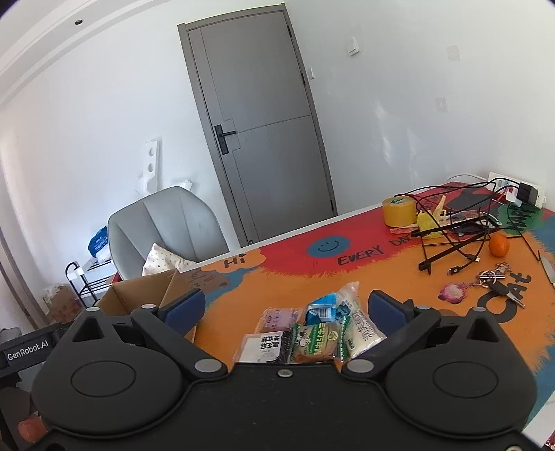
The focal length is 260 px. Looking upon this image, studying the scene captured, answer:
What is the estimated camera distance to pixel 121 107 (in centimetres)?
153.2

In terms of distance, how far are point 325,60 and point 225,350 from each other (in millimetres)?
1634

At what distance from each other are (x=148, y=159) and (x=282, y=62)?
124.9 centimetres

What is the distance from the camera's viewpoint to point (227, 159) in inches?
73.41

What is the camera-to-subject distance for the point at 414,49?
2.214ft

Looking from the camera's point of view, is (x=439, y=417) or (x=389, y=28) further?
(x=389, y=28)

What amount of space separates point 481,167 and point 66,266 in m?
2.998

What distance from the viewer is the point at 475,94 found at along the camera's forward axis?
0.529 m

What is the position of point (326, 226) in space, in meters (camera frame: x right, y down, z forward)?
(0.102, -0.006, 0.642)

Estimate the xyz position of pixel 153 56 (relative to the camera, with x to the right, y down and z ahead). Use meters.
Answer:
(-1.005, -1.310, 1.458)

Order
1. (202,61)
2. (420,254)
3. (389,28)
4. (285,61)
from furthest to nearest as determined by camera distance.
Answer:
(285,61), (202,61), (389,28), (420,254)

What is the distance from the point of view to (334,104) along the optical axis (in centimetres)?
150.7

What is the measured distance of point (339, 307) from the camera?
13.07 inches

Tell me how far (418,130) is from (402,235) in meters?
0.601

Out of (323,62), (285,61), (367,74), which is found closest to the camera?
(367,74)

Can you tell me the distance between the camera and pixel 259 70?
5.535 ft

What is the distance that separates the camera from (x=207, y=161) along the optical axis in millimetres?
1837

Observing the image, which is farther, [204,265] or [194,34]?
[194,34]

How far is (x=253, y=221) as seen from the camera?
2071 millimetres

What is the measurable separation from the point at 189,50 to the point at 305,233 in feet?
5.841

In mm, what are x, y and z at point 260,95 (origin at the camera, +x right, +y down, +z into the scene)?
(-192, -998, 1756)

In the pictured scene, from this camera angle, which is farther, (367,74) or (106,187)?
(106,187)

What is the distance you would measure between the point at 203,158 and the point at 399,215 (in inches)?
64.28
